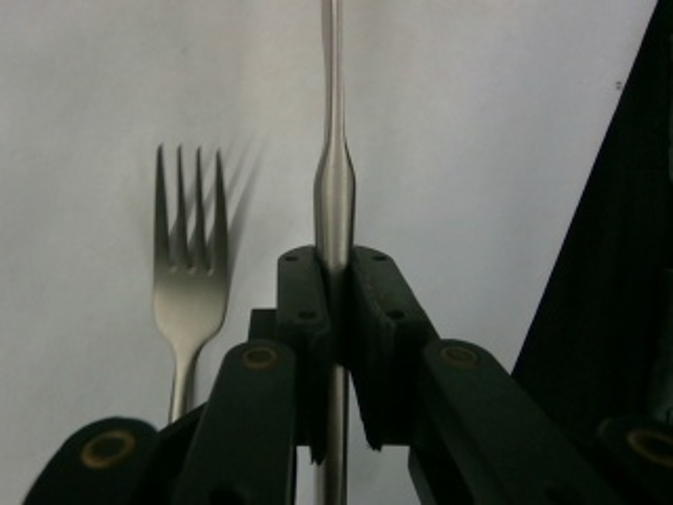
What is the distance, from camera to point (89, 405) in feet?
0.46

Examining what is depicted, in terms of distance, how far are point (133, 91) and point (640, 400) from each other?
0.843 feet

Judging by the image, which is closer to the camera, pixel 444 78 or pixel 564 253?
pixel 444 78

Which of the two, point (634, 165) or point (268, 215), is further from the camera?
point (634, 165)

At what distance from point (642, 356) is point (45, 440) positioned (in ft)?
0.83

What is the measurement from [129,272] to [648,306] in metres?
0.23

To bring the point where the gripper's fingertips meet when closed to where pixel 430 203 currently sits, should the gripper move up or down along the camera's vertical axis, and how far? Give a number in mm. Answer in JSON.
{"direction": "up", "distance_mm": 24}

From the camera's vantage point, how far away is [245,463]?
0.162 feet

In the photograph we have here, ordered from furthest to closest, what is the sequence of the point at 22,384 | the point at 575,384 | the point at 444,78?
1. the point at 575,384
2. the point at 444,78
3. the point at 22,384

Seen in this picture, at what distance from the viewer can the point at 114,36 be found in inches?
5.56

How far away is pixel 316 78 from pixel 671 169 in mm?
195

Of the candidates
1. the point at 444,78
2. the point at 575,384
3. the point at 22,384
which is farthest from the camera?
the point at 575,384

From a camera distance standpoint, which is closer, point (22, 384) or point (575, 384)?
point (22, 384)

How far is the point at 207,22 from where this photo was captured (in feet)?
0.48

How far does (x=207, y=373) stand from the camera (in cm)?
14.5

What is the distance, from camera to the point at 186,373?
14.3cm

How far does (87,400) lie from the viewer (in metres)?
0.14

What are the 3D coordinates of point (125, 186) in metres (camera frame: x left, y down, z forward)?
(0.068, -0.021, 0.141)

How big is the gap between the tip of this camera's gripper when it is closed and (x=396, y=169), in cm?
5.9

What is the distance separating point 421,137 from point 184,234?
3.38 inches

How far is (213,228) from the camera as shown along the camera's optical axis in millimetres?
146

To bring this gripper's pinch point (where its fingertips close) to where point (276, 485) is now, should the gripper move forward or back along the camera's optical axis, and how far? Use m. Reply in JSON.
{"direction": "back", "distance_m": 0.065}

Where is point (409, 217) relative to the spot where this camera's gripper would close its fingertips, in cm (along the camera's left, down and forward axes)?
(-2.5, -1.9, 4.3)

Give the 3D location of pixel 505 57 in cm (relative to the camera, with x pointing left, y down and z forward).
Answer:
(-5.8, -6.7, 16.3)

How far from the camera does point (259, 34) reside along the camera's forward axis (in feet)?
0.49

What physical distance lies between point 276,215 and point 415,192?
0.05 meters

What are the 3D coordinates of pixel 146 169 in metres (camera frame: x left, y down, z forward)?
(0.062, -0.027, 0.143)
